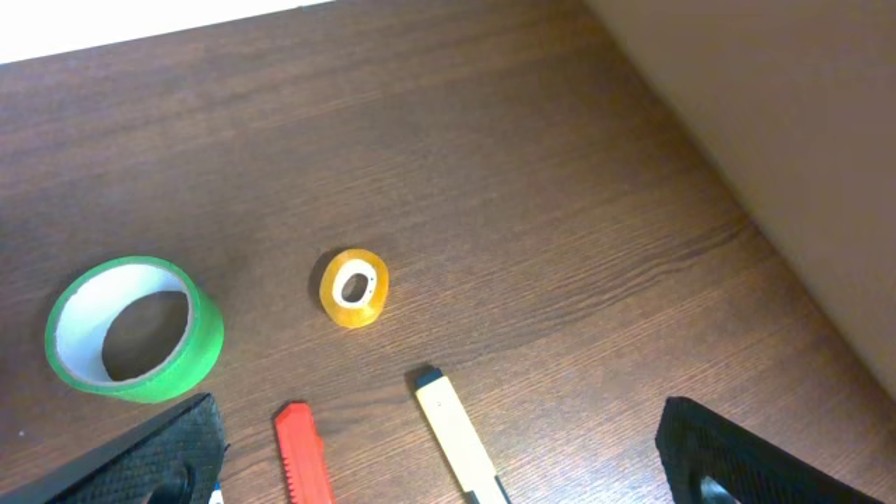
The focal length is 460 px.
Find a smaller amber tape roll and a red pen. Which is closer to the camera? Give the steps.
Smaller amber tape roll: pixel (353, 314), depth ~ 33.9 cm
Red pen: pixel (300, 440), depth ~ 30.4 cm
Compare the depths: 30.4 < 33.9
Answer: red pen
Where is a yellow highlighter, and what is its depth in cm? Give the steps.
Position in the image: (437, 396)
Opposite edges: (443, 450), (475, 434)
Size in pixels = sqrt((475 - 443)**2 + (450 - 434)**2) = 36 px
Actual size ~ 2.5 cm
Depth = focal length * actual size / size in pixels = 460 * 2.5 / 36 = 31.9 cm
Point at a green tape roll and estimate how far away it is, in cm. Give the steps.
Position in the image: (126, 279)
Opposite edges: (122, 397), (150, 257)
Size in pixels = sqrt((150 - 122)**2 + (397 - 257)**2) = 143 px
Actual size ~ 8.9 cm
Depth = focal length * actual size / size in pixels = 460 * 8.9 / 143 = 28.6 cm
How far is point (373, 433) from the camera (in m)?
0.321
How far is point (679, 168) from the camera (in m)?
0.460
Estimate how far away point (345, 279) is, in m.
0.352
